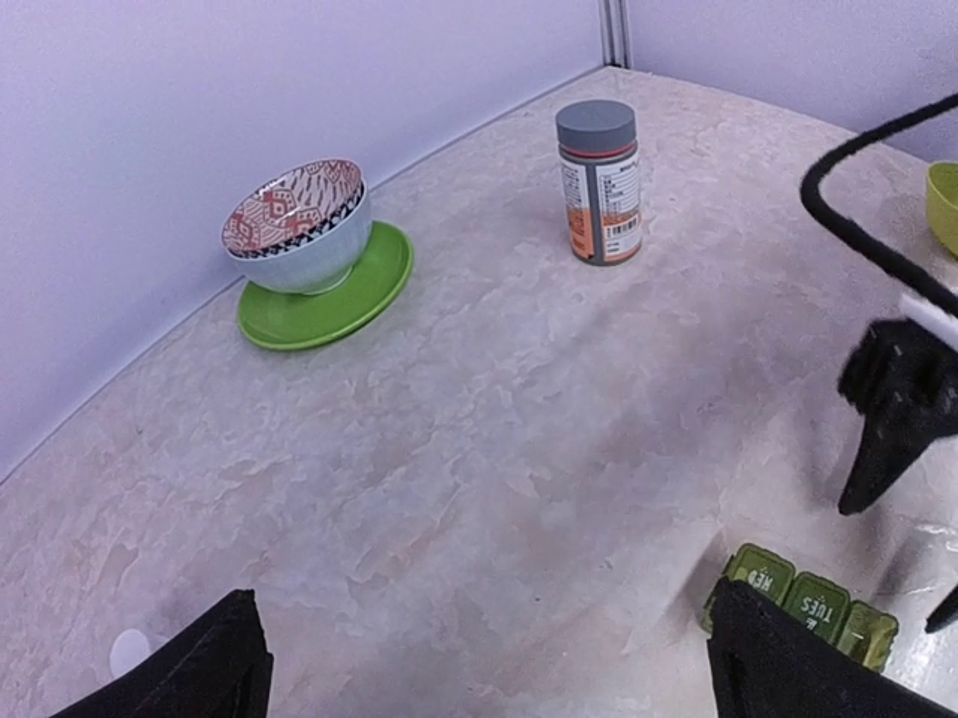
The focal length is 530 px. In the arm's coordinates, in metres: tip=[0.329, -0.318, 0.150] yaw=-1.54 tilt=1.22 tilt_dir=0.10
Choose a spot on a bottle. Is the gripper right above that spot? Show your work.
Bottle: pixel (596, 127)
Spot straight below the gripper: (545, 699)
Error right in the picture ≈ 0.069 m
Error up in the picture ≈ 0.277 m
Picture right, in the arm's axes = (cos(yaw), sin(yaw)) = (cos(-1.54), sin(-1.54)) = (0.031, -1.000)
Picture up, in the arm's axes = (-sin(yaw), cos(yaw)) = (1.000, 0.031)
Move = error right × picture right + error up × picture up = 0.069 × (0.031, -1.000) + 0.277 × (1.000, 0.031) = (0.279, -0.060) m
Target = tip + move = (0.329, -0.318) + (0.279, -0.060) = (0.608, -0.378) m
Distance to move = √(0.279² + (-0.060)²) = 0.285 m
Lined up (within 0.02 m)? 0.285 ≥ 0.02, so no
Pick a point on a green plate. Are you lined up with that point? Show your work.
Green plate: pixel (285, 322)
Spot straight below the gripper: (545, 699)
Error right in the picture ≈ -0.177 m
Error up in the picture ≈ 0.264 m
Picture right, in the arm's axes = (cos(yaw), sin(yaw)) = (cos(-1.54), sin(-1.54)) = (0.031, -1.000)
Picture up, in the arm's axes = (-sin(yaw), cos(yaw)) = (1.000, 0.031)
Move = error right × picture right + error up × picture up = -0.177 × (0.031, -1.000) + 0.264 × (1.000, 0.031) = (0.259, 0.185) m
Target = tip + move = (0.329, -0.318) + (0.259, 0.185) = (0.588, -0.133) m
Distance to move = √(0.259² + 0.185²) = 0.318 m
Lined up (within 0.02 m)? 0.318 ≥ 0.02, so no
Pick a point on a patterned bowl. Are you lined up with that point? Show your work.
Patterned bowl: pixel (297, 205)
Spot straight below the gripper: (545, 699)
Error right in the picture ≈ -0.173 m
Error up in the picture ≈ 0.360 m
Picture right, in the arm's axes = (cos(yaw), sin(yaw)) = (cos(-1.54), sin(-1.54)) = (0.031, -1.000)
Picture up, in the arm's axes = (-sin(yaw), cos(yaw)) = (1.000, 0.031)
Move = error right × picture right + error up × picture up = -0.173 × (0.031, -1.000) + 0.360 × (1.000, 0.031) = (0.355, 0.184) m
Target = tip + move = (0.329, -0.318) + (0.355, 0.184) = (0.684, -0.134) m
Distance to move = √(0.355² + 0.184²) = 0.400 m
Lined up (within 0.02 m)? 0.400 ≥ 0.02, so no
